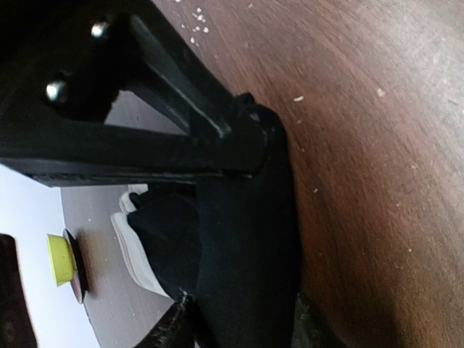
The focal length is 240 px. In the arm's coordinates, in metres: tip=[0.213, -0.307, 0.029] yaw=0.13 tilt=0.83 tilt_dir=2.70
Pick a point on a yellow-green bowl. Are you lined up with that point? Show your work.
Yellow-green bowl: at (60, 254)
Where the gripper would land if lowered vertically: (240, 307)
Gap right in the image ≈ -0.436 m
Gap up in the image ≈ -0.091 m (measured parallel to the ground, though from here the point appears above the landing spot)
Image right, in the arm's axes = (cos(yaw), sin(yaw)) = (cos(0.13), sin(0.13)) = (0.992, 0.130)
Image up, in the arm's axes = (-sin(yaw), cos(yaw)) = (-0.130, 0.992)
Move = gap right · image right + gap up · image up = -0.436 · (0.992, 0.130) + (-0.091) · (-0.130, 0.992) = (-0.421, -0.147) m
Target = tip + move = (0.213, -0.307) + (-0.421, -0.147) = (-0.208, -0.454) m
Length of the move = √((-0.421)² + (-0.147)²) = 0.446 m
Lined up (within 0.02 m)? 0.446 ≥ 0.02, so no
